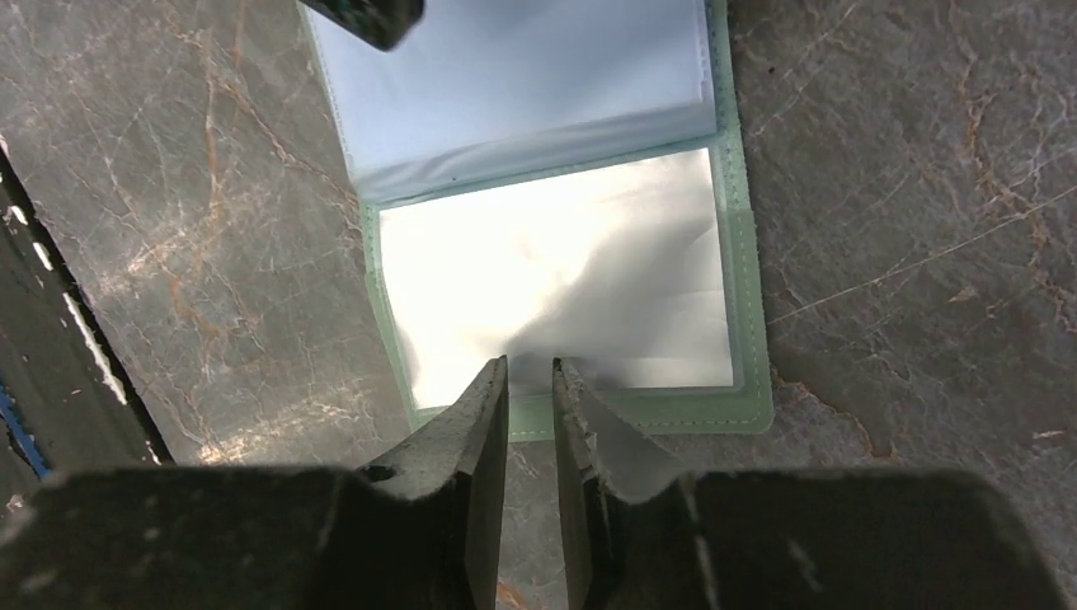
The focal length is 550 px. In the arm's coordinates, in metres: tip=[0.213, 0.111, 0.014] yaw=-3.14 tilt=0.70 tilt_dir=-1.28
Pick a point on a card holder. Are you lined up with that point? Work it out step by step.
Card holder: pixel (551, 158)
Where the gripper would land if lowered straight down: (536, 360)
Gap right in the picture ≈ 0.005 m
Gap up in the picture ≈ 0.055 m
Picture right, in the arm's axes = (cos(yaw), sin(yaw)) = (cos(-3.14), sin(-3.14)) = (-1.000, -0.002)
Picture up, in the arm's axes = (-sin(yaw), cos(yaw)) = (0.002, -1.000)
Move = gap right * picture right + gap up * picture up = 0.005 * (-1.000, -0.002) + 0.055 * (0.002, -1.000) = (-0.005, -0.055) m
Target = tip + move = (0.213, 0.111) + (-0.005, -0.055) = (0.208, 0.056) m
Length of the move = sqrt((-0.005)^2 + (-0.055)^2) = 0.055 m
Lined up (within 0.02 m)? 0.055 >= 0.02, so no
